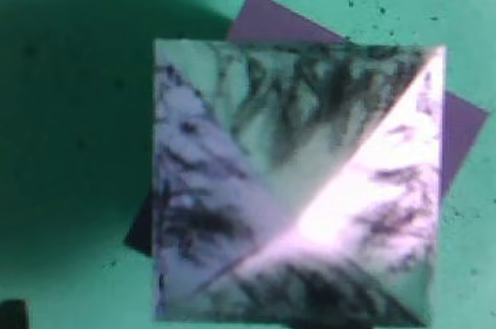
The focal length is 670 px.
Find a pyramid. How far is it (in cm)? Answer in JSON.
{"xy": [300, 181], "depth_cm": 11.8}
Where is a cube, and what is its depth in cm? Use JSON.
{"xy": [465, 126], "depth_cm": 14.7}
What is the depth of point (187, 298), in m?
0.118
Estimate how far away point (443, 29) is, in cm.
20.8
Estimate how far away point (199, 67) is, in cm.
11.8
